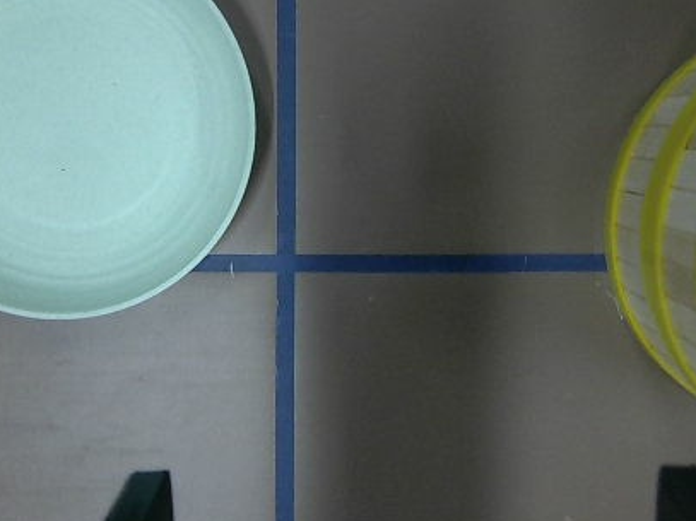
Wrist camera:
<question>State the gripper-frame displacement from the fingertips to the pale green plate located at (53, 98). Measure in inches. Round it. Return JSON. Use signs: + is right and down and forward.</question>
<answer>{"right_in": -7, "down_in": -3, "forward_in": 11}</answer>
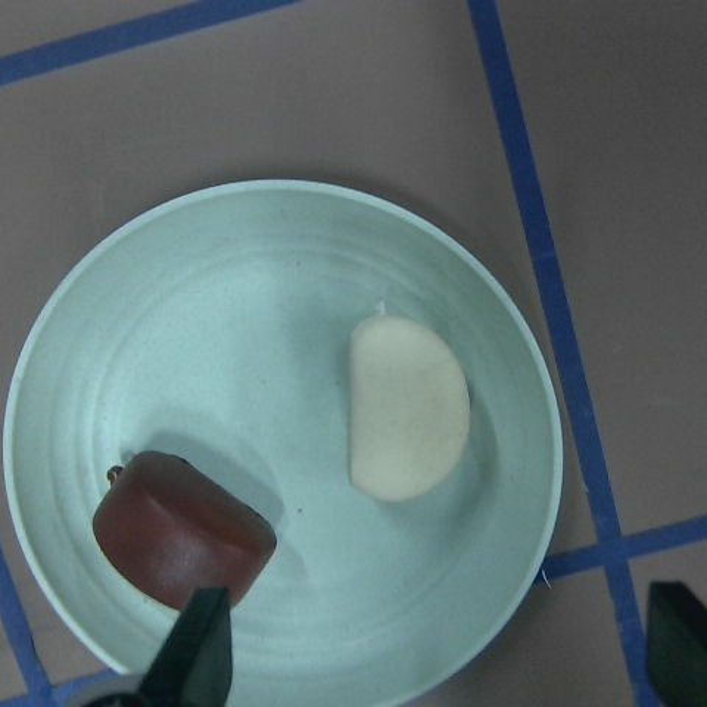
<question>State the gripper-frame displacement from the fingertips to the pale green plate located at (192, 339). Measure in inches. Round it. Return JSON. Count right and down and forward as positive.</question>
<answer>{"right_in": -3, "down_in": -2, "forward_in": 4}</answer>
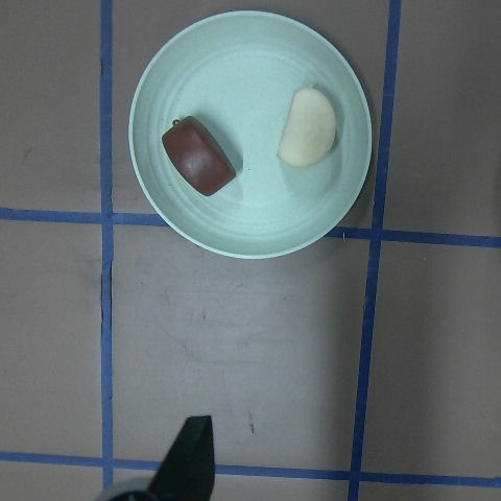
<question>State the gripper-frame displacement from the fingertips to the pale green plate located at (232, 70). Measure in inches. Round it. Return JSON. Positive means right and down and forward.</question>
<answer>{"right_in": -3, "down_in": -7, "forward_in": 11}</answer>
